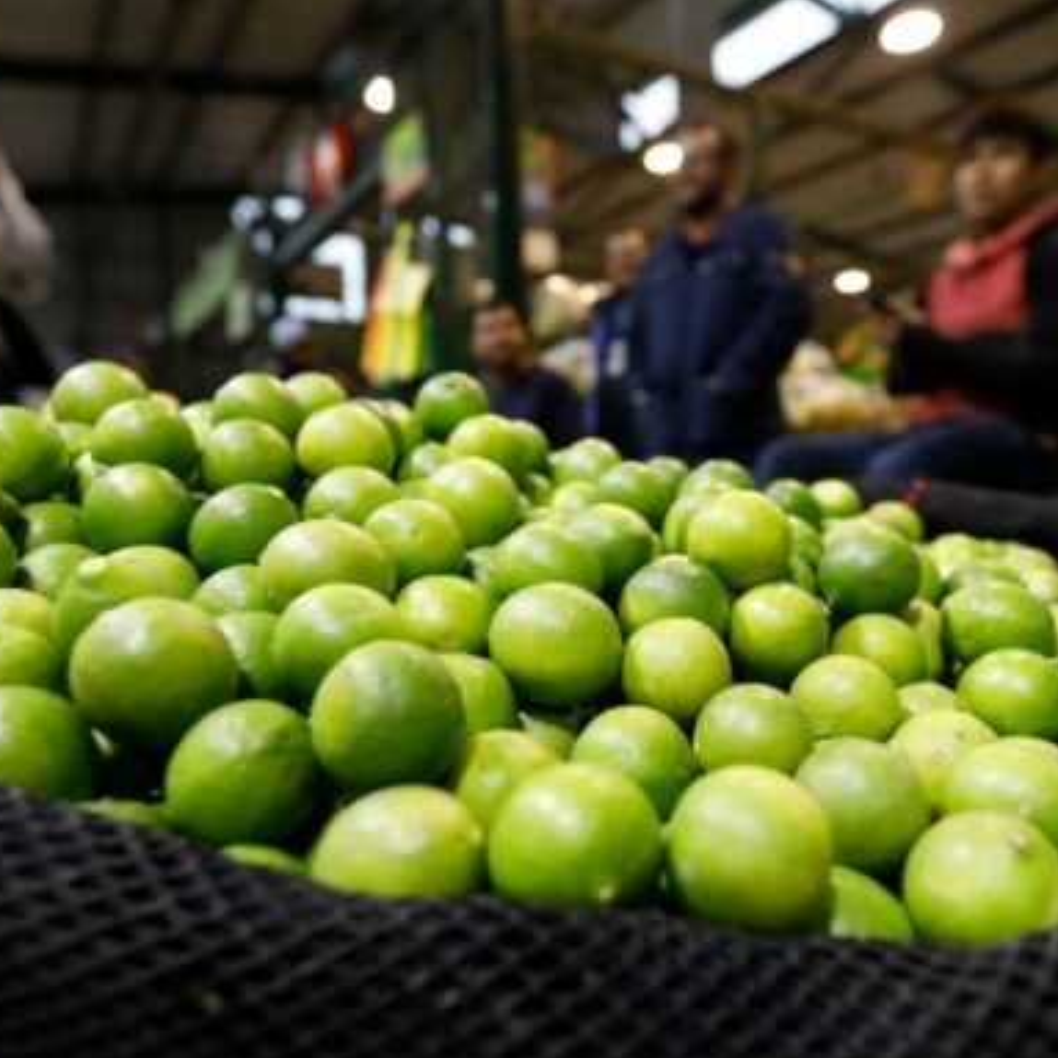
Please report the distance between the lens and point (868, 982). [feet] Just the number.
Answer: 3.2
What's the depth to the woman in red jacket located at (982, 332) in feet? Just the number.
Answer: 9.9
What's the range from the camera to the person in dark blue jacket located at (714, 313) in feet? Just the number.
Answer: 11.8
The green metal column located at (498, 139) — depth in feet? Just the number.
Answer: 14.0
From the camera's point of view, which is nearer: point (965, 1012) or point (714, 233)?
Answer: point (965, 1012)
need distance the person in dark blue jacket located at (714, 313) to the woman in red jacket located at (982, 332)
[feet] Just the number.
Answer: 2.8
Estimate the true distance between the green metal column located at (498, 139) and point (965, 1012). [feet] Just the number.
Answer: 12.4
